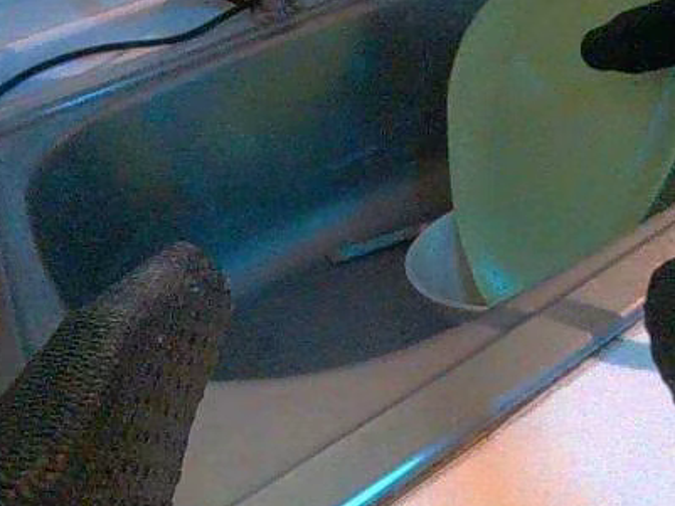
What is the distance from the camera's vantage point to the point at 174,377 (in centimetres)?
8.5

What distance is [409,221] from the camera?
1.923 feet

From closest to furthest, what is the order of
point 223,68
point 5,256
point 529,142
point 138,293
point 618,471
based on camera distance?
1. point 138,293
2. point 618,471
3. point 5,256
4. point 529,142
5. point 223,68

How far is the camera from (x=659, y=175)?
29.5 cm

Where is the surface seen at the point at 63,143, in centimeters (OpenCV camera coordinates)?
(-17.5, -7.0, 44.3)

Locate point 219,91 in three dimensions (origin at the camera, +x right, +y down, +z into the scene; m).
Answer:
(-0.087, -0.119, 0.507)

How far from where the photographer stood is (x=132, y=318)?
0.253 ft

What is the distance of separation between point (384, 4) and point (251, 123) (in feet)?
0.475

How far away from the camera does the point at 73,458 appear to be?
0.063 metres

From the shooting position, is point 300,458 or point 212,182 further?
point 212,182

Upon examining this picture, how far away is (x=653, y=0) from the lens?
0.305 meters

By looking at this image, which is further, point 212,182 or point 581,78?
point 212,182

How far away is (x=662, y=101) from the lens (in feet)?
0.983

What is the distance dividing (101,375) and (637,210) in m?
0.287

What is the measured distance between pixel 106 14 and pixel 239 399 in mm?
426

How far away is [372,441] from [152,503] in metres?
0.105

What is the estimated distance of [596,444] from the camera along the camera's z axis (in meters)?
0.162

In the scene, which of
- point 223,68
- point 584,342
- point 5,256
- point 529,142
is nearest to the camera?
point 584,342

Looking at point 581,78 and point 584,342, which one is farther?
point 581,78

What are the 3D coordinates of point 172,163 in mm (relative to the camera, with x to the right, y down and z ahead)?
(-119, -64, 500)

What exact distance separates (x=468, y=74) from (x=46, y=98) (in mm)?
307

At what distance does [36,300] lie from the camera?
0.287 meters

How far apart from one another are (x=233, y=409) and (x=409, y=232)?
388 millimetres
